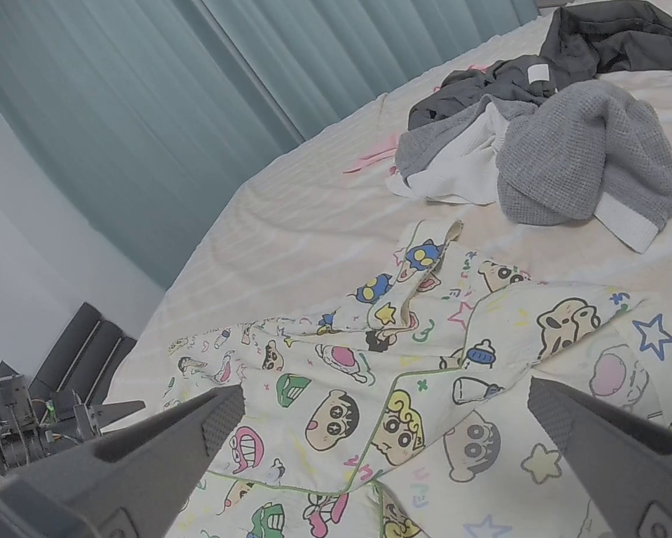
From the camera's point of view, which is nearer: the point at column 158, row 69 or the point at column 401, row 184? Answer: point at column 401, row 184
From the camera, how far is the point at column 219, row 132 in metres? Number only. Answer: 1.4
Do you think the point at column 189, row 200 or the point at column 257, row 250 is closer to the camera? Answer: point at column 257, row 250
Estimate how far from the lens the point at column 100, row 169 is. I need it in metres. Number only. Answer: 1.6
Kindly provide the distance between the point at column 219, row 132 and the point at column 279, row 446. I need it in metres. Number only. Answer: 1.6
